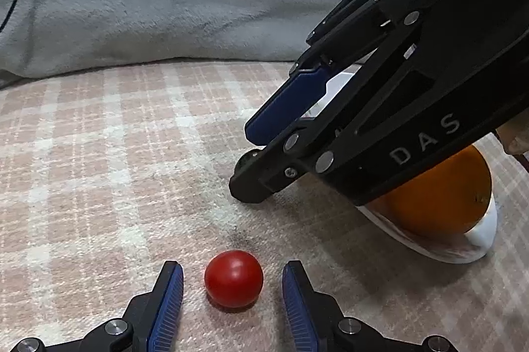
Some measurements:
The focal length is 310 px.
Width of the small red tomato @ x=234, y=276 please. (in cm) Something like 2.4cm.
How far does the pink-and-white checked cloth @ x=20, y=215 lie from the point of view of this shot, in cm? Around 13.1cm.
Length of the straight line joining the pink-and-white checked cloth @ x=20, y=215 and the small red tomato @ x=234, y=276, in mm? Just about 115mm.
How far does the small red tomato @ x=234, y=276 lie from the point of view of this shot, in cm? Estimated at 11.8cm.
